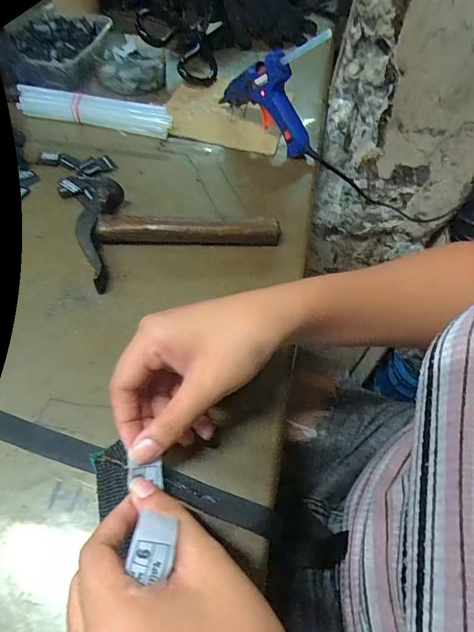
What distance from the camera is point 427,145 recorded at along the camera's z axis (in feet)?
1.567

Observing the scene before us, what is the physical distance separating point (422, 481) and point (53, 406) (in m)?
0.236

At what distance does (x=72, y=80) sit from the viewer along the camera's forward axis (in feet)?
1.736

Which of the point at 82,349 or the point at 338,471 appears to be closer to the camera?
the point at 82,349

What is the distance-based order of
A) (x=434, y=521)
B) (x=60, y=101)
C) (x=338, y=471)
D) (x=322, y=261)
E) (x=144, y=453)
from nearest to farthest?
(x=434, y=521) → (x=144, y=453) → (x=338, y=471) → (x=60, y=101) → (x=322, y=261)

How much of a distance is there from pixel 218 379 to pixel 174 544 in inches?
3.13

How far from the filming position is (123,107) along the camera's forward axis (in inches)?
18.64

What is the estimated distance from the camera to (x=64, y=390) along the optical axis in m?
0.282

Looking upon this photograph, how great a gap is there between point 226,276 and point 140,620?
0.847ft

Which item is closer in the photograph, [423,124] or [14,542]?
[14,542]

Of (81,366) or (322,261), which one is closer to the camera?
(81,366)

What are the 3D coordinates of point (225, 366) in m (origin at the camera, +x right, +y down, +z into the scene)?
(-0.006, 0.027, 0.211)

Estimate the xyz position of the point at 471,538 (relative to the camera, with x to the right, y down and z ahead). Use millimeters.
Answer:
(81, 77, 133)

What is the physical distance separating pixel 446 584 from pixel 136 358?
0.168 meters

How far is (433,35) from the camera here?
0.393 meters

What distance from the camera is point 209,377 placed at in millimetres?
212

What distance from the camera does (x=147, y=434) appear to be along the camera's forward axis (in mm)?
218

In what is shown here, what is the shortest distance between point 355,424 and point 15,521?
1.081 feet

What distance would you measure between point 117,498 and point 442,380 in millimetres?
197

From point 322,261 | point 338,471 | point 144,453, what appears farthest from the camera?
point 322,261

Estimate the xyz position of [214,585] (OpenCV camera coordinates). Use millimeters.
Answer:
(-10, 113, 162)

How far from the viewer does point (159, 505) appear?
7.72 inches

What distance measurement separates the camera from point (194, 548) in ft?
0.573
